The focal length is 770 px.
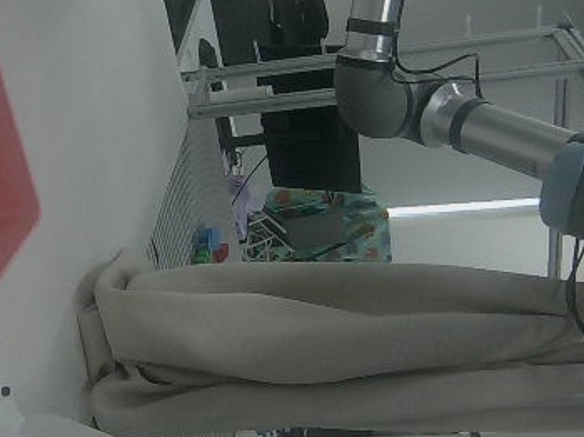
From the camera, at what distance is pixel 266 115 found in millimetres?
2528

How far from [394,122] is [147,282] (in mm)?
496

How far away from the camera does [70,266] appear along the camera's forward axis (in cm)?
99.7

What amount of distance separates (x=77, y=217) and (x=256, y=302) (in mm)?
272

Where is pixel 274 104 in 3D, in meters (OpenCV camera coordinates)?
(-0.040, -0.265, 1.778)

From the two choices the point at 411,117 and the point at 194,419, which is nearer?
the point at 194,419

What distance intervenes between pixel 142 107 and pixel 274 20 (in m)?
1.716

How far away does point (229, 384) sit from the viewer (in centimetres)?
102.8

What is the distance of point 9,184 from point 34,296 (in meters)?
0.255

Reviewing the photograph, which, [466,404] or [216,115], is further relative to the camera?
[216,115]

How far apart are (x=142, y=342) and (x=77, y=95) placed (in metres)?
0.367

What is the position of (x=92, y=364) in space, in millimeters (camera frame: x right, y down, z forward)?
(-268, 197, 1026)

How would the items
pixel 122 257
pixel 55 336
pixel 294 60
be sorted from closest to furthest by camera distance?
pixel 55 336 < pixel 122 257 < pixel 294 60

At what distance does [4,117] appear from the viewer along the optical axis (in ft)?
2.063

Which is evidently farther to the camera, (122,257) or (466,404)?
(122,257)

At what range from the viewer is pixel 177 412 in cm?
100.6

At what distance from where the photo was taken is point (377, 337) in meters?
1.005

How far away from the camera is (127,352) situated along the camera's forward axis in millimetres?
1002

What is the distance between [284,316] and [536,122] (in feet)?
1.642

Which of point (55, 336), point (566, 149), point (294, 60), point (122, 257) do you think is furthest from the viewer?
point (294, 60)

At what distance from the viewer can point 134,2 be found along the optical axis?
140.7 cm

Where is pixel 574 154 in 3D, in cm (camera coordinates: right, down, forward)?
(34.5, -8.0, 98.9)

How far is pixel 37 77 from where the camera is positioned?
93.5 centimetres
